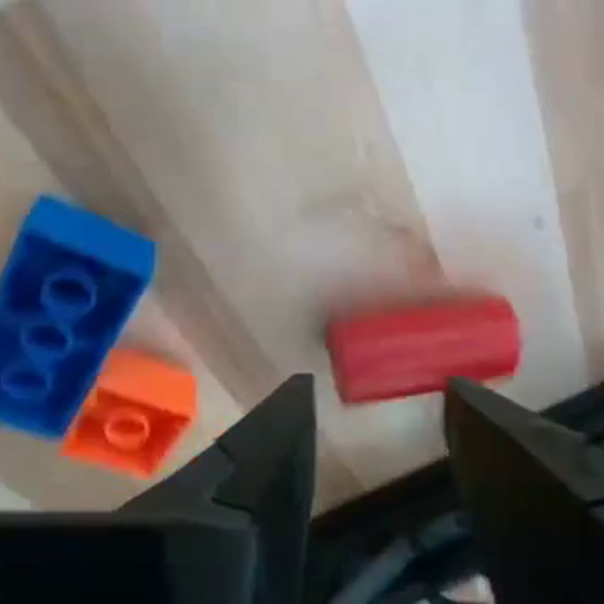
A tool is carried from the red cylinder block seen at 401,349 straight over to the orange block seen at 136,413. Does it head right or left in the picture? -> left
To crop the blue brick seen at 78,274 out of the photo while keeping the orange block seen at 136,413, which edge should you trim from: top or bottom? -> top
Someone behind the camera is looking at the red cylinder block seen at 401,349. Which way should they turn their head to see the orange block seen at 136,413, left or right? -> left
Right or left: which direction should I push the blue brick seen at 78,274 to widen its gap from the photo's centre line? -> left
